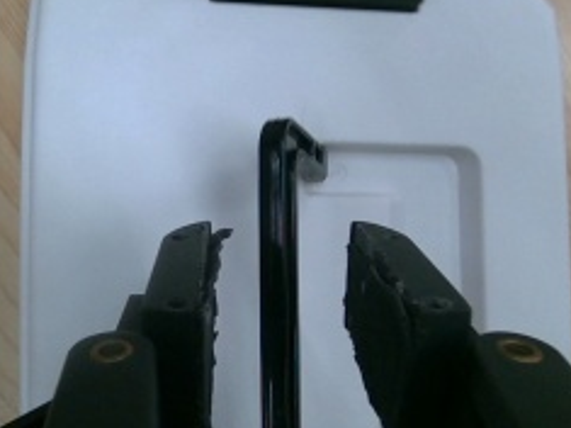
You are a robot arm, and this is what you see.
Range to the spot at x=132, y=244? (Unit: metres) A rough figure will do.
0.15 metres
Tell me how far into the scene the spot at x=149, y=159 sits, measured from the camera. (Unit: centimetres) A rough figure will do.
16 centimetres
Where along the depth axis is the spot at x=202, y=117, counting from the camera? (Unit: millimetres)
160 millimetres
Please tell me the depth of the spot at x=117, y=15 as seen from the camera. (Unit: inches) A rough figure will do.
6 inches
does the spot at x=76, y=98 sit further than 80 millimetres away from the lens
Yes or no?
yes
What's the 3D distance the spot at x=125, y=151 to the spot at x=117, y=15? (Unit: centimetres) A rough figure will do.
4 centimetres
